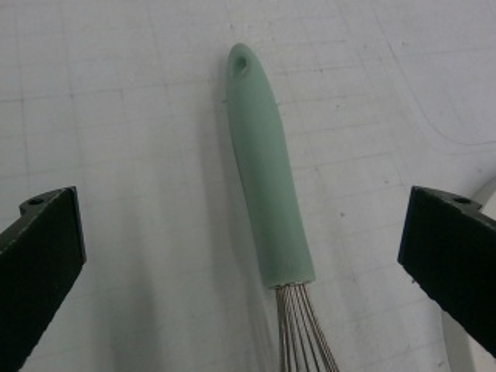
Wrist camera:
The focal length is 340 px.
The width of the mint green handle is 0.022 meters.
